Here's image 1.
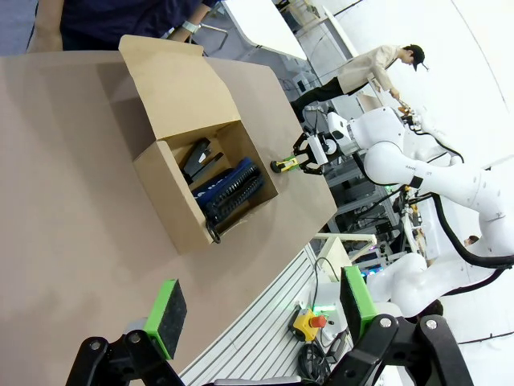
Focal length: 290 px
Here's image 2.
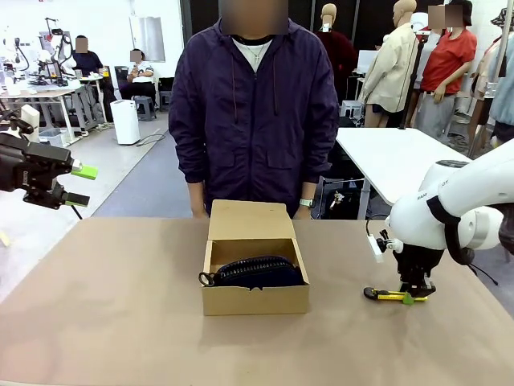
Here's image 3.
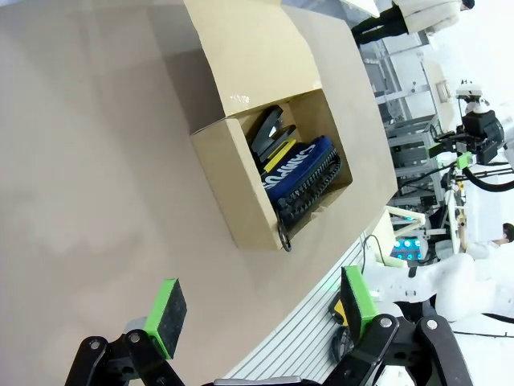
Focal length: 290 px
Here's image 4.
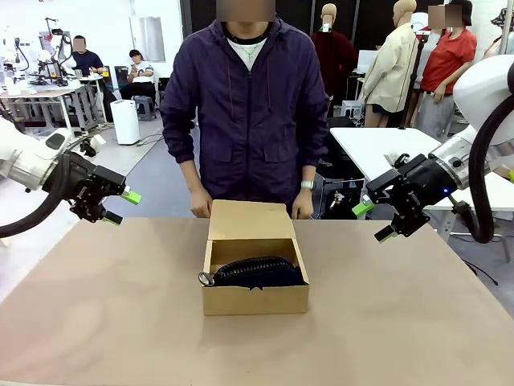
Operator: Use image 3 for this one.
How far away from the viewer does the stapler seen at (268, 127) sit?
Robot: About 46.5 cm
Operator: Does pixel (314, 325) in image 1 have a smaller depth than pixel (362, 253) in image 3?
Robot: Yes
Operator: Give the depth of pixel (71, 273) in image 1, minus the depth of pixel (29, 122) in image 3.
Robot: 9.3 cm
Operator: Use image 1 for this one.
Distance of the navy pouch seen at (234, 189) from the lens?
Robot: About 50.1 cm
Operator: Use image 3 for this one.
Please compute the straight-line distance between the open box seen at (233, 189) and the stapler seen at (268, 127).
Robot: About 14.3 cm
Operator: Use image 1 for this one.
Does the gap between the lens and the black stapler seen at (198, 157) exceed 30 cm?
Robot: Yes
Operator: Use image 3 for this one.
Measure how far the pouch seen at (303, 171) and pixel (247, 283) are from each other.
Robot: About 19.2 cm
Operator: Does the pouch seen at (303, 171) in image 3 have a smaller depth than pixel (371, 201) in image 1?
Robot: Yes
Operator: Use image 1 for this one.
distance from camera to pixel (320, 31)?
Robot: About 342.8 cm
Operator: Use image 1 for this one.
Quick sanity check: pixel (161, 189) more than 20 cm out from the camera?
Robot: Yes
